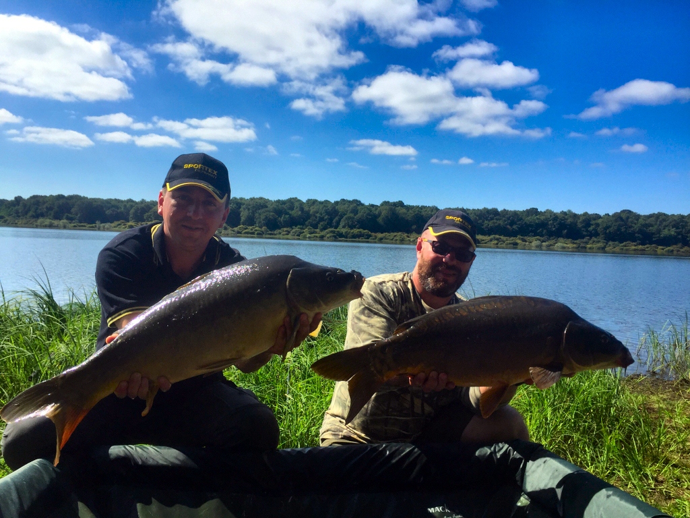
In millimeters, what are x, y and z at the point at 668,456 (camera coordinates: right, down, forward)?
(2202, 1343, 3205)

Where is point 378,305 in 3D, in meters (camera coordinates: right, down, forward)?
(0.18, 0.26, 2.58)

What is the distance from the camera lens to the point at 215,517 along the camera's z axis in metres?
2.08

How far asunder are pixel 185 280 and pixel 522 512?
2.00 metres

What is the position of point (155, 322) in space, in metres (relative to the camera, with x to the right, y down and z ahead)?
(-0.72, 0.24, 1.77)

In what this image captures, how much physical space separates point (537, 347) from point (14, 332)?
4.33 metres

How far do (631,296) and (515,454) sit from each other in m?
12.3

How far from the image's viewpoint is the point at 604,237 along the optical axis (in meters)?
28.0

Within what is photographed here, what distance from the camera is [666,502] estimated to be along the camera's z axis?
270 cm

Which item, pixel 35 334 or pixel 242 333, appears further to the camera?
pixel 35 334

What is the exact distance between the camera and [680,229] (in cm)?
2600

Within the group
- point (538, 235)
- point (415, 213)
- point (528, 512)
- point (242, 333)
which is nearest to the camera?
point (242, 333)

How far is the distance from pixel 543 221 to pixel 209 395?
80.5 feet

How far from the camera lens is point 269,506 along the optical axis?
2199mm

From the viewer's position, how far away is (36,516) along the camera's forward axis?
1.80m

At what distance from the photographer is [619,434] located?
3.32 m

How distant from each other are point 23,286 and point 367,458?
26.8 ft

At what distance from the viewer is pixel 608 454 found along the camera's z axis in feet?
10.3

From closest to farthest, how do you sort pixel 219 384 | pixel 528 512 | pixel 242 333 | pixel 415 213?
pixel 242 333 < pixel 528 512 < pixel 219 384 < pixel 415 213

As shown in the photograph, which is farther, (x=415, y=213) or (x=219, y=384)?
(x=415, y=213)

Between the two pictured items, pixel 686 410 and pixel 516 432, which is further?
pixel 686 410

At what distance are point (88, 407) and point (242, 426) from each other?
806mm

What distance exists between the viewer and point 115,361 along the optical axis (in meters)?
1.74
